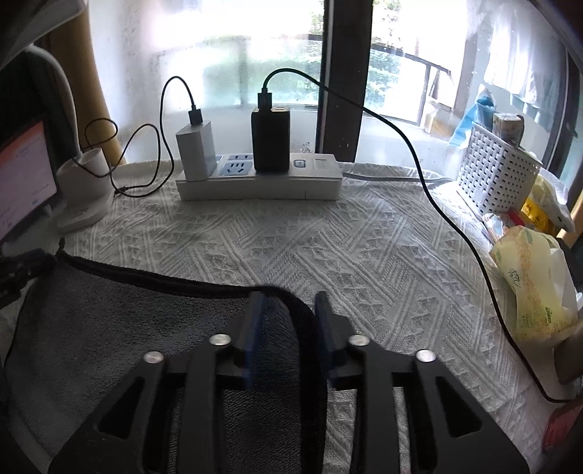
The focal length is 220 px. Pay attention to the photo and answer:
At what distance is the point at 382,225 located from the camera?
21.3 cm

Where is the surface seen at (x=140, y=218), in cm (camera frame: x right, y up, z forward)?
(-17.1, 2.3, 21.6)

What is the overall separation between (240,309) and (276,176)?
14.3cm

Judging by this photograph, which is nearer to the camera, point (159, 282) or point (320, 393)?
point (320, 393)

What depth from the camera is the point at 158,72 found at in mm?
289

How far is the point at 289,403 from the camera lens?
0.098 m

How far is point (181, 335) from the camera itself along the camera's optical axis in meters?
0.123

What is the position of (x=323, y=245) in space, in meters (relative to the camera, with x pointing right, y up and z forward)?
(0.029, -0.006, 0.193)

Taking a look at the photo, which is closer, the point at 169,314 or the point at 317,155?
the point at 169,314

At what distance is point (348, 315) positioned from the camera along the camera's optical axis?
0.476ft

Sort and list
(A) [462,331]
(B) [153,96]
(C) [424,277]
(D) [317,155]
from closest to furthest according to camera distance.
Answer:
(A) [462,331], (C) [424,277], (D) [317,155], (B) [153,96]

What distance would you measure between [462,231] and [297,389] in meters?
0.247

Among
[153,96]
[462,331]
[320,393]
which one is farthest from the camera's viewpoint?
[153,96]

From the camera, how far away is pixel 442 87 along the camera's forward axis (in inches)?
12.81

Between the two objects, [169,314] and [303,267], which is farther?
[303,267]

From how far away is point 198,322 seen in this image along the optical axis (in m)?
0.131

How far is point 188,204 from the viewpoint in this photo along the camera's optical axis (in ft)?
0.765

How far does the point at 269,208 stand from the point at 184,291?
0.396 feet

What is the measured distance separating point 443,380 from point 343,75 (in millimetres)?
395

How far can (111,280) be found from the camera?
147 mm

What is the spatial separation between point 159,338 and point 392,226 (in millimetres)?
226

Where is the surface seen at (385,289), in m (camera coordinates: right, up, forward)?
(0.075, -0.039, 0.160)

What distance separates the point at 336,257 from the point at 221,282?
0.311 feet
